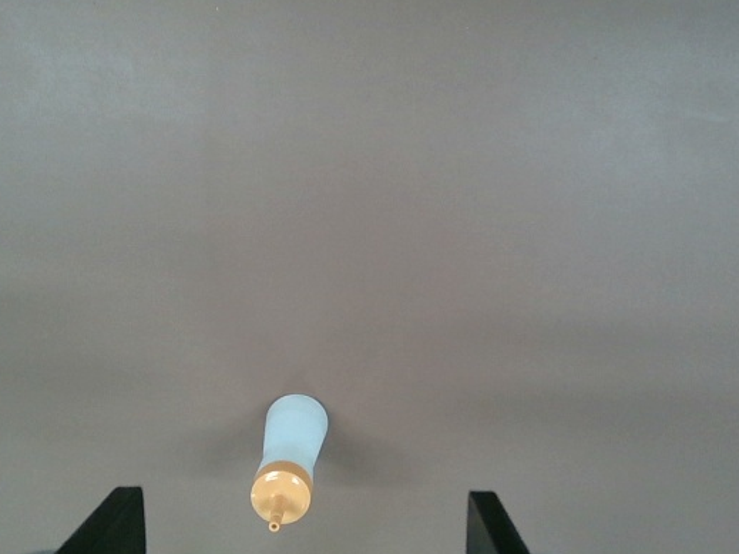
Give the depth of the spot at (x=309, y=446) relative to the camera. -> 542 mm
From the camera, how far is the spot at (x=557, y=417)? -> 635 mm
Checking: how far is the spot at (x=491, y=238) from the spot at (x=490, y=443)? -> 239 mm
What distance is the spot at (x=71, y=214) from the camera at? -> 580 mm
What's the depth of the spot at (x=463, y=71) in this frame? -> 565 mm
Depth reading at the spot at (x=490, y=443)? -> 639 mm
